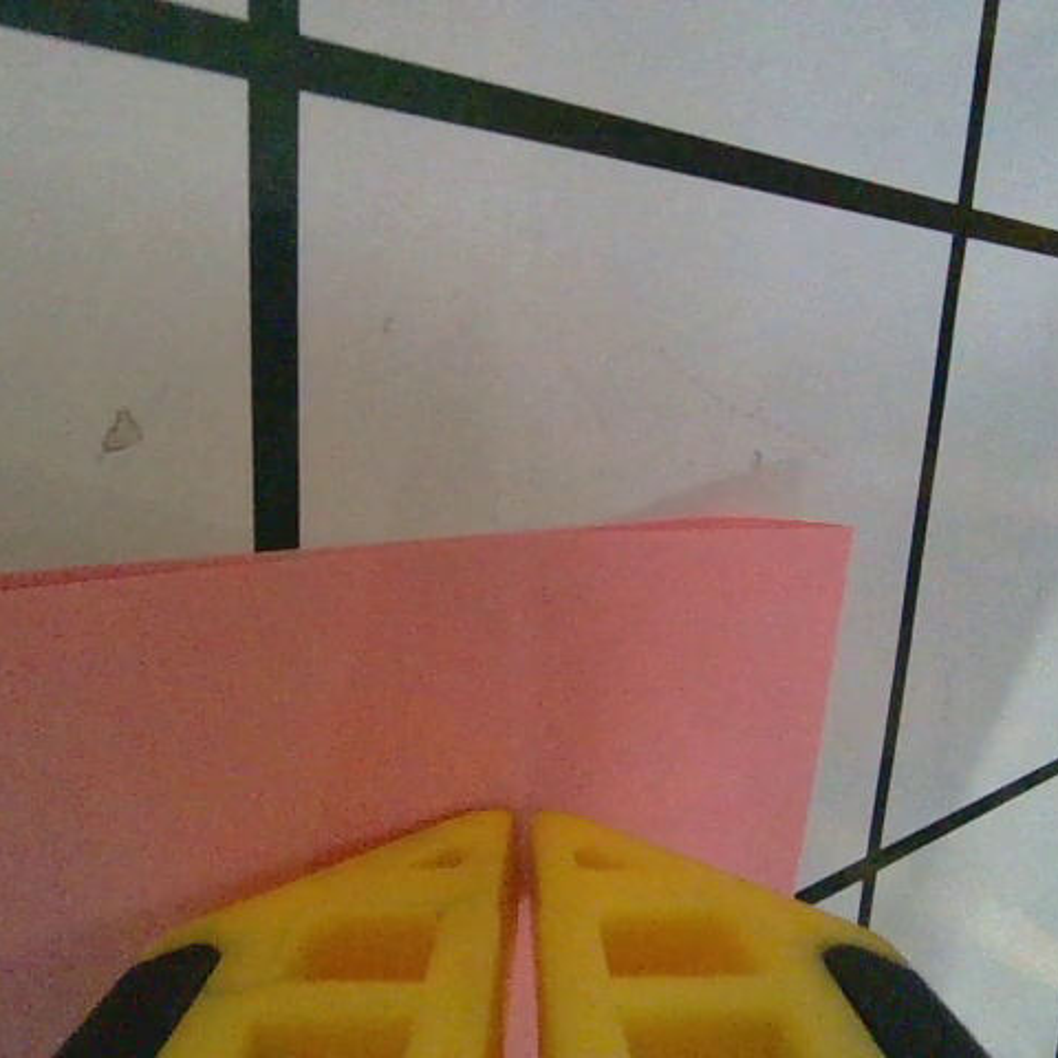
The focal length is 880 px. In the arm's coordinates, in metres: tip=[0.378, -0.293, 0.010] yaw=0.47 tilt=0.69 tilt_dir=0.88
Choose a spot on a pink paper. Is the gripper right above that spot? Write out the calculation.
Pink paper: pixel (78, 761)
Where the gripper would land: (511, 848)
Offset right in the picture ≈ -0.042 m
Offset up in the picture ≈ 0.024 m
Picture right, in the arm's axes = (cos(yaw), sin(yaw)) = (cos(0.47), sin(0.47)) = (0.892, 0.453)
Picture up, in the arm's axes = (-sin(yaw), cos(yaw)) = (-0.453, 0.892)
Move = offset right * picture right + offset up * picture up = -0.042 * (0.892, 0.453) + 0.024 * (-0.453, 0.892) = (-0.048, 0.002) m
Goal = tip + move = (0.378, -0.293) + (-0.048, 0.002) = (0.330, -0.291) m
Length of the move = sqrt((-0.048)^2 + 0.002^2) = 0.048 m
Lined up (within 0.02 m)? 0.048 >= 0.02, so no
